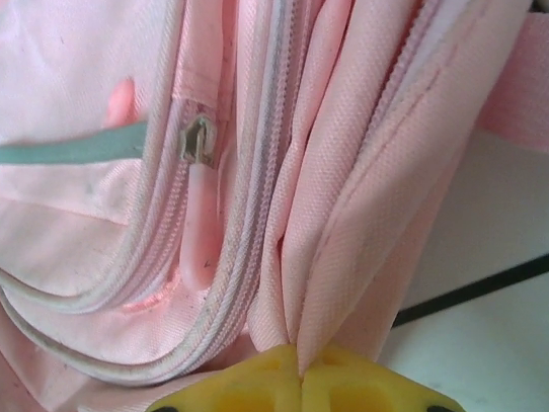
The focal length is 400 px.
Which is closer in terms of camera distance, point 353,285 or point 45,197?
point 353,285

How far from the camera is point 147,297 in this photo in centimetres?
14.0

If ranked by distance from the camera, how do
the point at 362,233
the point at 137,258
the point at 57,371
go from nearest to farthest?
the point at 362,233 < the point at 137,258 < the point at 57,371

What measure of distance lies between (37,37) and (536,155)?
0.240 meters

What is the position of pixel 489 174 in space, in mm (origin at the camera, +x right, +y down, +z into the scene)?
(56, -8, 101)

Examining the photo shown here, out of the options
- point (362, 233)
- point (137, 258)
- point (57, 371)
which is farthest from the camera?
point (57, 371)

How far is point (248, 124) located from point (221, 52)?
0.102ft

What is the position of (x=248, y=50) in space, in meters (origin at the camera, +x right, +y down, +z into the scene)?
(-0.007, -0.041, 0.108)

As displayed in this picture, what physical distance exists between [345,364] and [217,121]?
0.258 feet

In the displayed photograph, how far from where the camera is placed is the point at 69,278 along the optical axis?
16.7cm

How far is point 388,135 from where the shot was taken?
79 mm

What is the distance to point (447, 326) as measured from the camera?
104 millimetres

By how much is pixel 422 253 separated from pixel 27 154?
201 millimetres

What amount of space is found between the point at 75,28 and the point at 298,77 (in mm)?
146

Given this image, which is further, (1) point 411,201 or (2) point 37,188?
(2) point 37,188

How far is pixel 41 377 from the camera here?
195 millimetres

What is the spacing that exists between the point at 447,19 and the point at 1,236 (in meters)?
0.232

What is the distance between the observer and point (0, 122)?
23.9cm

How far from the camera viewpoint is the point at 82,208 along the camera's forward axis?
0.172 m

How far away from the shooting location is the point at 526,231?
93 mm

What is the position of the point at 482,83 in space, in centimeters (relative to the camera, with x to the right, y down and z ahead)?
(4.2, -2.5, 8.0)

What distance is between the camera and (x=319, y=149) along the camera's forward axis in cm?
8.7
